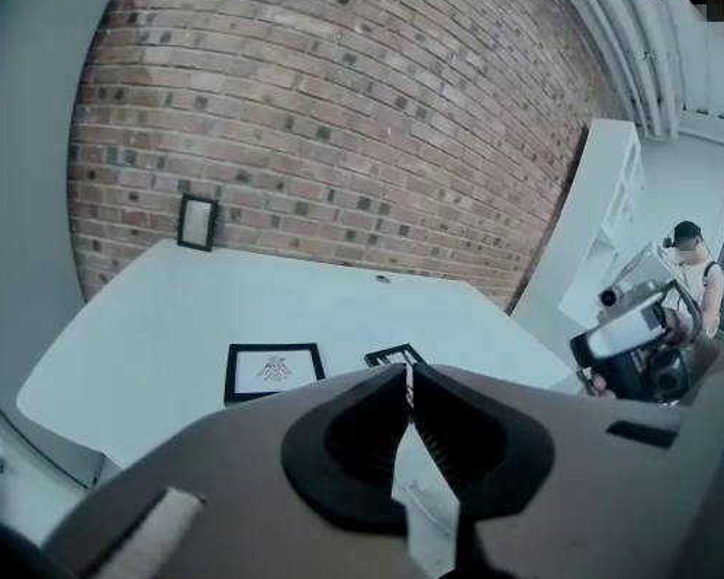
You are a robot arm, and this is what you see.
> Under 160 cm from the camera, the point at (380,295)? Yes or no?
yes
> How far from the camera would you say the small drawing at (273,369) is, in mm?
Approximately 354 mm.
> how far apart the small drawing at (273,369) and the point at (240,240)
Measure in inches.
Approximately 18.9 in.
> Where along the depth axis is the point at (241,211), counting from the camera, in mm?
Close to 617 mm.
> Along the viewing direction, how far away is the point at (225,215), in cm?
Looks like 61.0 cm.
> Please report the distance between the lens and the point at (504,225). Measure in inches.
35.7 in, roughly.
